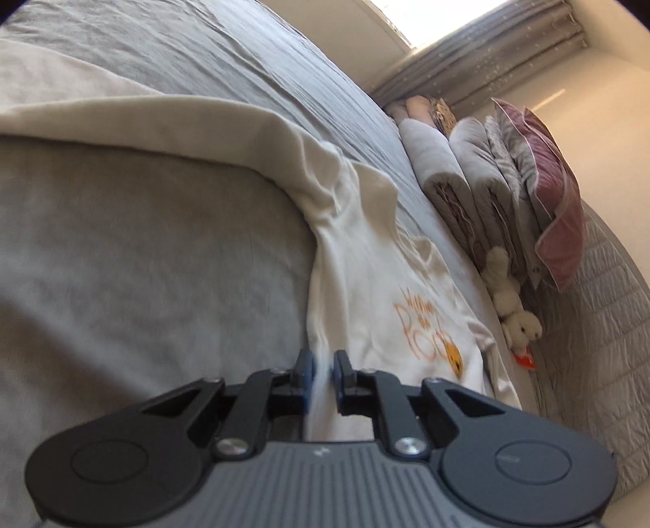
How far from the cream long-sleeved shirt at pixel (377, 293) is the white plush toy at pixel (512, 305)?
Approx. 703 millimetres.
At what distance from the camera does the pink pillow at pixel (557, 202) appear?
Approx. 588 millimetres.
How far is the grey bed at pixel (142, 264) from point (306, 221)?
Approx. 136 millimetres.
Depth-wise, how much farther is point (306, 221) than the grey bed at pixel (142, 264)?
Approx. 115 millimetres.
